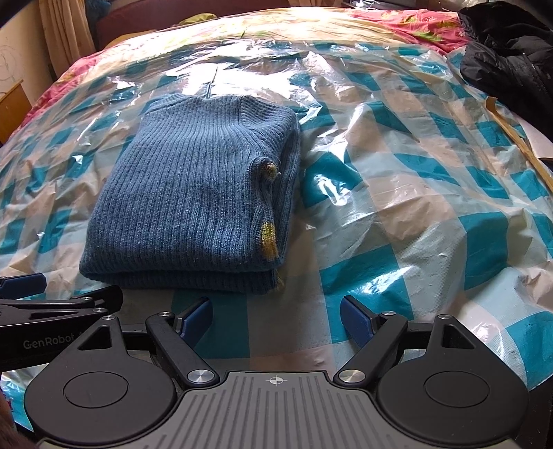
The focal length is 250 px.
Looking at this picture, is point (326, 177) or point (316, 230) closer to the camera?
point (316, 230)

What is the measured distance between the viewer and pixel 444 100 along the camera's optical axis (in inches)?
12.80

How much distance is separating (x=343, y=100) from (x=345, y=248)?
228mm

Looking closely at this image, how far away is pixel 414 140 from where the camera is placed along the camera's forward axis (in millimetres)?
271

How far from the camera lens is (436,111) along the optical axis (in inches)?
12.08

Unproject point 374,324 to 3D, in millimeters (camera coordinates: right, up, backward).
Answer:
(39, -35, -94)

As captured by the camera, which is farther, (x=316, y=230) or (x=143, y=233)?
(x=316, y=230)

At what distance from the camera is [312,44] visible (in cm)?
46.6

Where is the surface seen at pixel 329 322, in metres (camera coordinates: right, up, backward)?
(0.034, -0.055, -0.161)

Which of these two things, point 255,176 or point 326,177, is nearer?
point 255,176

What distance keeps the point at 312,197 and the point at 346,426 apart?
0.189 metres

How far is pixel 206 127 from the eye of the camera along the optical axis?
242 millimetres

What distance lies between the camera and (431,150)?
0.262m

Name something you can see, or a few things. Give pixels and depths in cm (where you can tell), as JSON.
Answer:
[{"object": "thin wooden stick", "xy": [518, 145]}, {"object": "black jacket", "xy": [512, 55]}, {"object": "teal-and-white checked bedspread", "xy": [432, 214], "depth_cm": 15.9}]

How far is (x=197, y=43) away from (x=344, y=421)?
26.85 inches

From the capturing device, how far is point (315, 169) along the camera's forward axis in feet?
0.758

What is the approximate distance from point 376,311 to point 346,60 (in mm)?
442

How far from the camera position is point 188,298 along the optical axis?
17.4cm
